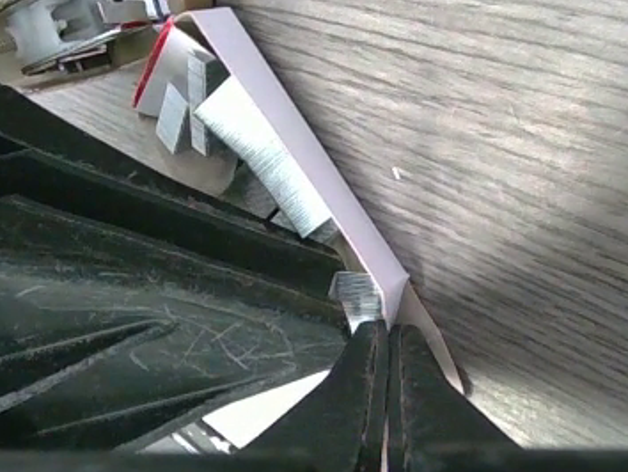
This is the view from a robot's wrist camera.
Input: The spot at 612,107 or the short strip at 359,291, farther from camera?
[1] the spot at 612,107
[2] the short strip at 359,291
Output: 2
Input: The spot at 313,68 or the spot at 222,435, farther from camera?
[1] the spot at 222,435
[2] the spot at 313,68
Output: 1
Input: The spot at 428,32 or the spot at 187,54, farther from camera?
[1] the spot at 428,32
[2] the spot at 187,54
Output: 2
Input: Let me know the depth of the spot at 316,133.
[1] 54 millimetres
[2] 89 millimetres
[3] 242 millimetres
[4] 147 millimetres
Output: 4
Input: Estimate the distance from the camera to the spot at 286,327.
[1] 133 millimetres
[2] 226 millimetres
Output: 1
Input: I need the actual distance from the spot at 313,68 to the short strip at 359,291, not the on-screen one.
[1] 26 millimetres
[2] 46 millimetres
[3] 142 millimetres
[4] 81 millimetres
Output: 2
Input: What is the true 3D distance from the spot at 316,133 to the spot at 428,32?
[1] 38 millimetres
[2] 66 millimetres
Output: 1
